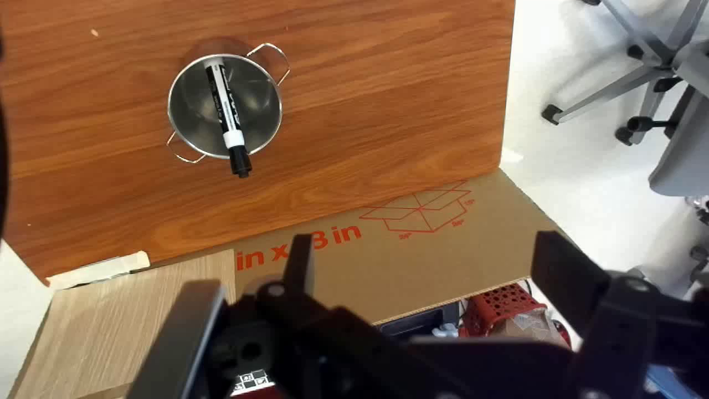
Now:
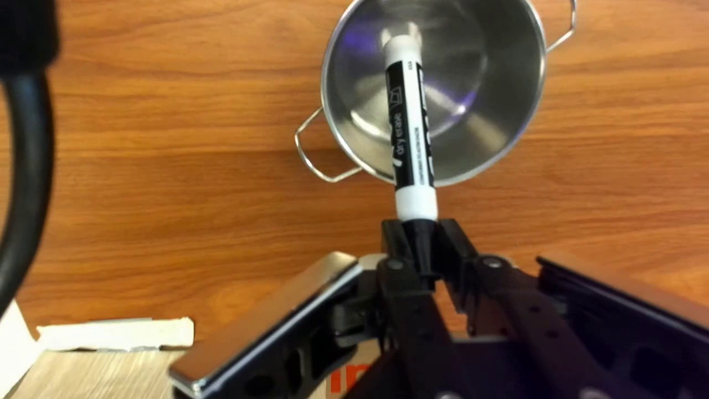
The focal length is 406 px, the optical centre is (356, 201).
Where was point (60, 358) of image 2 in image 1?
[67, 292]
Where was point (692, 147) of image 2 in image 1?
[402, 93]
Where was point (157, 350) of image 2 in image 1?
[129, 274]
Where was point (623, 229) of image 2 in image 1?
[382, 144]
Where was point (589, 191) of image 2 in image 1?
[355, 128]
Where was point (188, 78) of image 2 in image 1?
[95, 115]
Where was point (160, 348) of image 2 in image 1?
[130, 272]
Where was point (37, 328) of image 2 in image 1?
[46, 278]
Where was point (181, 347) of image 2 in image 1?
[143, 269]
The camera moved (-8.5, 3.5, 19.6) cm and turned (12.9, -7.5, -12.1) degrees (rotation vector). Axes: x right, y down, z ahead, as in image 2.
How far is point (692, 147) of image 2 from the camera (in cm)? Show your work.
Match in image 1: (402, 93)
Lens distortion: small
Without the rotation = (402, 93) rotated by (-12.9, 7.5, 12.1) degrees = (467, 202)
Disparity in x = 467 - 692 = -225 px
Pixels from centre = 467 - 356 = 111 px
Depth = (focal length · move right - pixels from centre · move ahead) / disparity = (406 · (-8.5) - 111 · 19.6) / (-225) = (-3451 - 2175.6) / (-225) = -5626.6 / (-225) = 25.0 cm
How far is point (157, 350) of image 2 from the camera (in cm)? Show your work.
Match in image 1: (129, 274)
Lens distortion: small
Without the rotation = (129, 274) rotated by (-12.9, 7.5, 12.1) degrees = (165, 320)
Disparity in y = 320 - 350 = -30 px
Pixels from centre = 320 - 201 = 119 px
Depth = (focal length · move down - pixels from centre · move ahead) / disparity = (406 · 3.5 - 119 · 19.6) / (-30) = (1421 - 2332.4) / (-30) = -911.4 / (-30) = 30.4 cm
